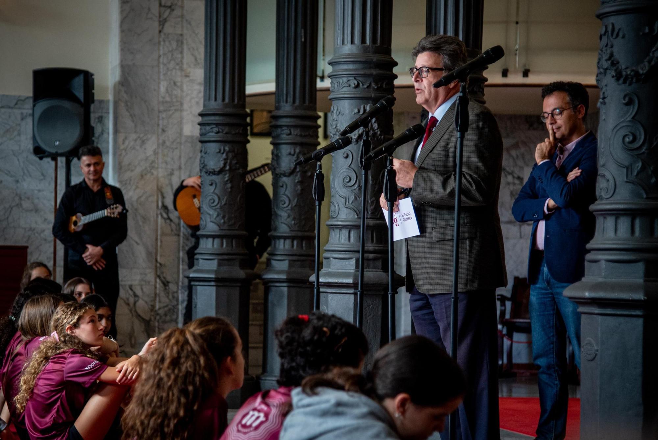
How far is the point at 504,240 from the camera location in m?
18.5

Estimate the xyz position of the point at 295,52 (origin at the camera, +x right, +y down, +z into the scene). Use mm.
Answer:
(-251, -1240, 12773)

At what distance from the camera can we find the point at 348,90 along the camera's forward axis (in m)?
8.48

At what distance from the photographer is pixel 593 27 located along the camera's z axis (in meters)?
15.4

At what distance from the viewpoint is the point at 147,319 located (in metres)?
16.7

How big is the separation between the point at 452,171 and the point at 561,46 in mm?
8943

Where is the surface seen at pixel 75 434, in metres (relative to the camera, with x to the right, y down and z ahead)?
(-0.99, 0.84, 6.71)

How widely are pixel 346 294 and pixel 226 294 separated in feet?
12.5

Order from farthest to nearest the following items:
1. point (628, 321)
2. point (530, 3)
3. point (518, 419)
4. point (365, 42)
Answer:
point (530, 3) → point (518, 419) → point (365, 42) → point (628, 321)

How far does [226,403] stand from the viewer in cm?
504

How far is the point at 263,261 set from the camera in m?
19.1

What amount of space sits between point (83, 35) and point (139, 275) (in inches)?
116

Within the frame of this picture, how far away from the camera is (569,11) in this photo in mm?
15492

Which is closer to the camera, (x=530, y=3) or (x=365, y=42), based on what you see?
(x=365, y=42)

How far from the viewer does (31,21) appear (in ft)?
58.7

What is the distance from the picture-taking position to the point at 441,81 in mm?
6184

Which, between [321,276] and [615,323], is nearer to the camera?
[615,323]

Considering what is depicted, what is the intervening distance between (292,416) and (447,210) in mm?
3045

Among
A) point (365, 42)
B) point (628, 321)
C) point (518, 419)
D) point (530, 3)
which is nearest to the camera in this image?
point (628, 321)

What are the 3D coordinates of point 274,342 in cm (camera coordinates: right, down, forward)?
(-39, 88, 1230)

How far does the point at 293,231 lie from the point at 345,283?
404 centimetres

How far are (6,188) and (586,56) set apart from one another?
6143 millimetres
